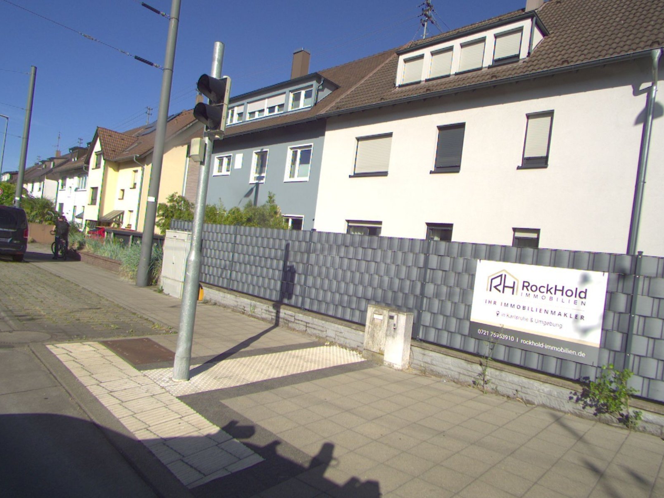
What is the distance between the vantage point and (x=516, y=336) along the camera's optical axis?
16.3ft

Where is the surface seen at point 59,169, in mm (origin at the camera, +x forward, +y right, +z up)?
(42935, -27721, 7790)

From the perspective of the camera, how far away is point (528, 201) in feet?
34.4

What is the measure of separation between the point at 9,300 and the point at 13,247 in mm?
7615

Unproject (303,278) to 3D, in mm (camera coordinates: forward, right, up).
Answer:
(7708, -527, -539)

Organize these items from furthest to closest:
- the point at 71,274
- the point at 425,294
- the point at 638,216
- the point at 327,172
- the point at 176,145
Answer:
the point at 176,145 > the point at 327,172 > the point at 71,274 > the point at 638,216 > the point at 425,294

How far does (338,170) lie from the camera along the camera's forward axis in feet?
50.8

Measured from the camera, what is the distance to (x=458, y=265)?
5.56 metres

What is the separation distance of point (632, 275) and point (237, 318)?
672 cm

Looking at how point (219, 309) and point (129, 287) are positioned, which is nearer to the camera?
point (219, 309)

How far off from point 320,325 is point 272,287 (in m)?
1.63

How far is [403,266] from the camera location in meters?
6.24

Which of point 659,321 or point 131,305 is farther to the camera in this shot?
point 131,305

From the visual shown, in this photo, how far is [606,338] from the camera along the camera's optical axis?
4337 millimetres

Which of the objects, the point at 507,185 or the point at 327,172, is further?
the point at 327,172

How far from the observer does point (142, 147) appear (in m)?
30.2

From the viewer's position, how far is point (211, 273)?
9950 mm

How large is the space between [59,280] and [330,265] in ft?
28.4

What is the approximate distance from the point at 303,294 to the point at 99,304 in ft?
15.1

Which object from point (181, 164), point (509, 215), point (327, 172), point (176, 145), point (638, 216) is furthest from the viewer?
point (181, 164)

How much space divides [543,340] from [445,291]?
1.39 m

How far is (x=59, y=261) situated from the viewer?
16.9 meters

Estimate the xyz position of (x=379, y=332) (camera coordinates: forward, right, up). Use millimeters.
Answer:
(6045, 711, -1190)
